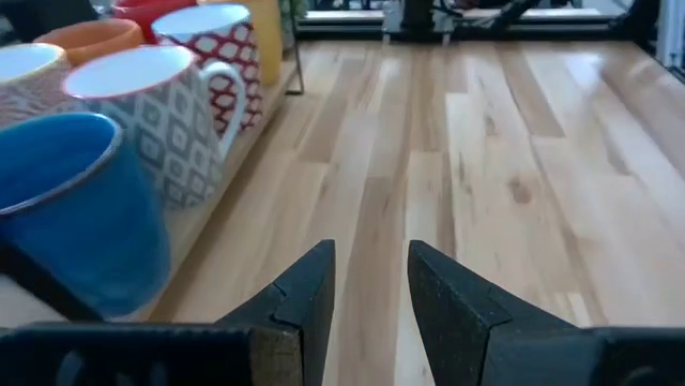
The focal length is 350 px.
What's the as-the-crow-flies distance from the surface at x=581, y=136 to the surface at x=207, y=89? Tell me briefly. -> It's about 15.8 inches.
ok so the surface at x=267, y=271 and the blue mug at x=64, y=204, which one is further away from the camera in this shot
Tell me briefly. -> the surface at x=267, y=271
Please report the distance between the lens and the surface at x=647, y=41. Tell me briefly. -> Roughly 22.1 inches.
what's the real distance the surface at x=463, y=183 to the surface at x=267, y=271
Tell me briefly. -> Around 8.2 inches.
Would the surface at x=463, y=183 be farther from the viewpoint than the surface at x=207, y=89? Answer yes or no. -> yes
